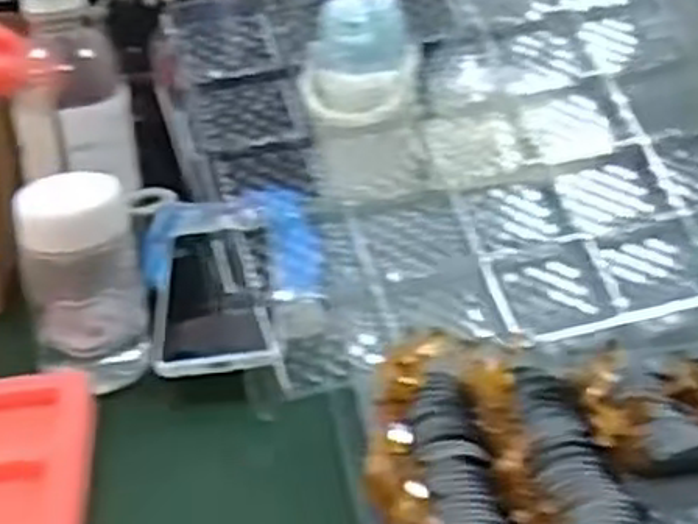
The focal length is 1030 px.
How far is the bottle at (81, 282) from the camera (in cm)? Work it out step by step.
Opposite edges: (61, 172), (105, 395)
Real span: about 14.4 cm
Span in the image = sqrt((105 - 61)^2 + (395 - 172)^2) = 227 px
Depth = focal length * real span / span in the image = 1030 * 14.4 / 227 = 65.3 cm
